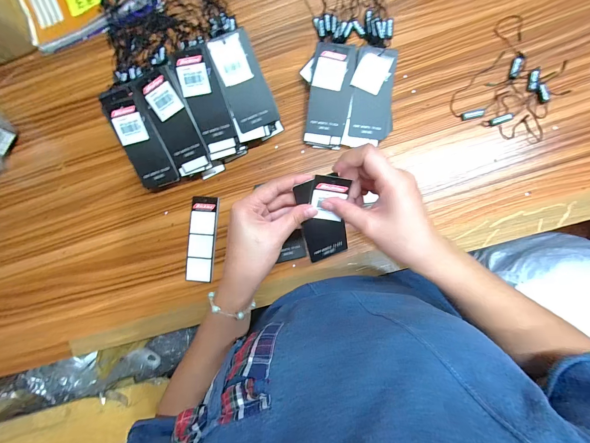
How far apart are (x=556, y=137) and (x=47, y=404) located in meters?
0.87

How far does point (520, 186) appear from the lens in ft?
1.10

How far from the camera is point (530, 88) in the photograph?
0.34 meters

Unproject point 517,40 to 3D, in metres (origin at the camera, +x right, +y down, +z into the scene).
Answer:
(0.295, -0.240, 0.342)

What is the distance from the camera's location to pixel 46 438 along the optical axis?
14.95 inches

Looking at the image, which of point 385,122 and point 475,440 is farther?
point 385,122

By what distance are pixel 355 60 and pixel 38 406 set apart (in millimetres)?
737

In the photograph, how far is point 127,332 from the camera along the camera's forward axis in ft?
1.22

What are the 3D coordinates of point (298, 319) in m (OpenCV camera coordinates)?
(0.003, 0.098, 0.259)

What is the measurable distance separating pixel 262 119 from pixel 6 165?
406 millimetres

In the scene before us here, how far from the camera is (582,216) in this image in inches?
12.78

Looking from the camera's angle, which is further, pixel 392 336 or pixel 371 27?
pixel 371 27

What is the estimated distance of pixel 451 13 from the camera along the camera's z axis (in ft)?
1.17

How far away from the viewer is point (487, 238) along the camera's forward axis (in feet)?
1.10

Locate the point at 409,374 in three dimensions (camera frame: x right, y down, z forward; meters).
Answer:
(0.080, 0.108, 0.181)

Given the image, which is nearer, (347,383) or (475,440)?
(475,440)

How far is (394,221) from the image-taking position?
8.70 inches

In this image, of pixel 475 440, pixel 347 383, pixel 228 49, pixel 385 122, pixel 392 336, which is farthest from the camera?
pixel 385 122

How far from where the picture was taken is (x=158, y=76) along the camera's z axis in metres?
0.30

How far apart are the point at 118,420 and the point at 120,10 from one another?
598 millimetres

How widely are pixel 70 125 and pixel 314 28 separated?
15.51 inches

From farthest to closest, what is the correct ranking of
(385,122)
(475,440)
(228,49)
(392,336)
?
1. (385,122)
2. (228,49)
3. (392,336)
4. (475,440)

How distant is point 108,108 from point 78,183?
14.6 centimetres
